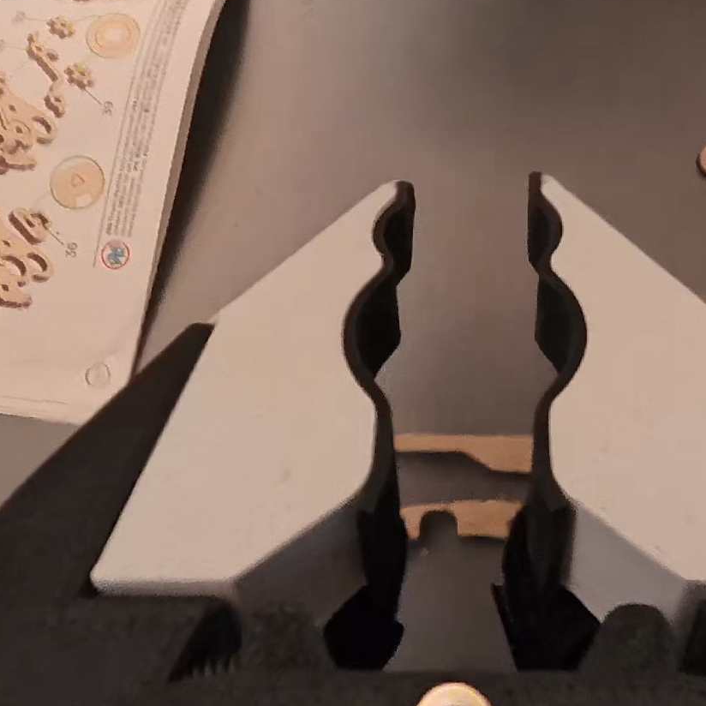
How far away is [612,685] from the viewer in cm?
5.4

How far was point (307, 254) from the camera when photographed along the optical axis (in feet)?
0.366

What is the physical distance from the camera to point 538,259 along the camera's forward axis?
0.122m

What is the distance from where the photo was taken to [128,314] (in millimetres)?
205

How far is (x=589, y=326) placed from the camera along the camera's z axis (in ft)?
0.295

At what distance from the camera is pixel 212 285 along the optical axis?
207 mm

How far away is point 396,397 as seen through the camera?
7.61 inches

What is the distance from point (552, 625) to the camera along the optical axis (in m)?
0.177

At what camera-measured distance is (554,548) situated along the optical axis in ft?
0.242
